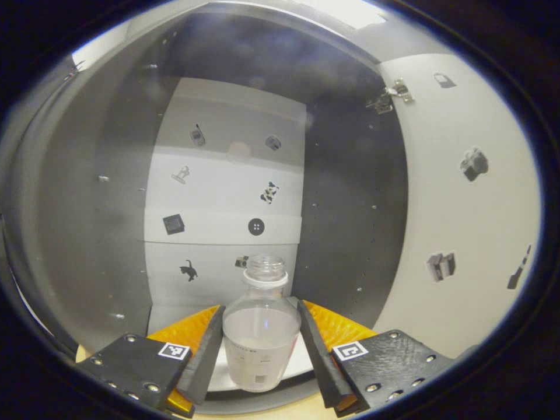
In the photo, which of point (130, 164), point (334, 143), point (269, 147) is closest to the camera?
point (130, 164)

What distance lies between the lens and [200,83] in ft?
1.097

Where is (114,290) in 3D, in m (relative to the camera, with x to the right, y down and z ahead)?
(-0.167, 0.095, 0.116)

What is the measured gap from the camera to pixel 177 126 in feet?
1.058

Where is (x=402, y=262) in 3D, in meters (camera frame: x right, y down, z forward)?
(0.183, 0.085, 0.221)

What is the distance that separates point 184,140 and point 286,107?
0.300 metres

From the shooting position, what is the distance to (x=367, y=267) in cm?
28.2

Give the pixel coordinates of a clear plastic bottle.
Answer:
(262,342)

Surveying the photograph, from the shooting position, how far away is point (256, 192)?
0.415m

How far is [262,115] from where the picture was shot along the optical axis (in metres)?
0.422

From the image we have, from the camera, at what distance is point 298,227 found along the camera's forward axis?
1.545 feet

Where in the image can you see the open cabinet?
(94, 233)

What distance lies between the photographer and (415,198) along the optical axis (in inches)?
8.40

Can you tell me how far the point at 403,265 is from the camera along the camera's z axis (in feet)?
0.714

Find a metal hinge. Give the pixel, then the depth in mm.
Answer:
[387,95], 228 mm

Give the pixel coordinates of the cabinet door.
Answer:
(461,221)

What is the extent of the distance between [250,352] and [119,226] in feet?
0.660

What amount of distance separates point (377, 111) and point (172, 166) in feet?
1.373

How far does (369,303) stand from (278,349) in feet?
0.787

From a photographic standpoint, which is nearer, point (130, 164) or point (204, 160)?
point (130, 164)

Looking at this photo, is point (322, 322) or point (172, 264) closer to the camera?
point (322, 322)
